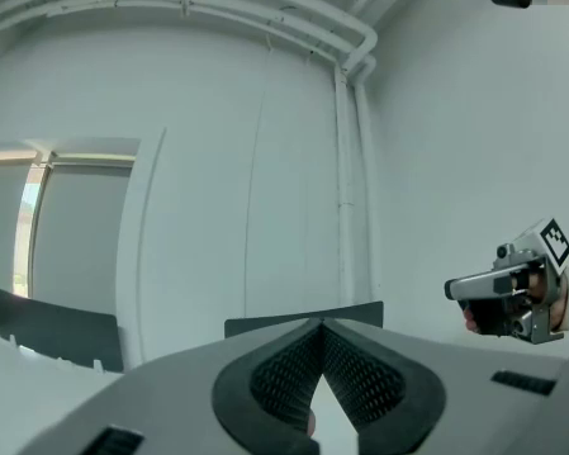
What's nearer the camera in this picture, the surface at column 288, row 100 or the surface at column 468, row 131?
the surface at column 468, row 131

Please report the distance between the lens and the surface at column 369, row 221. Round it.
114 cm

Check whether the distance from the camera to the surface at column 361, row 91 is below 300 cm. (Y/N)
Y

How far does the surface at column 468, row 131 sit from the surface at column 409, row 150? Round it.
39 cm

